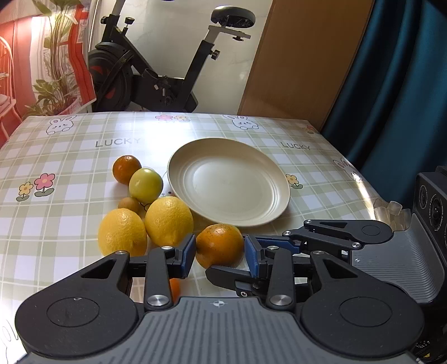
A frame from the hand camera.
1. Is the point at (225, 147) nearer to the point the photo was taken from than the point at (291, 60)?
yep
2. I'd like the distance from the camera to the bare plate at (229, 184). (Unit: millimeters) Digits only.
329
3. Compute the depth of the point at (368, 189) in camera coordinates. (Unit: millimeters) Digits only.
434
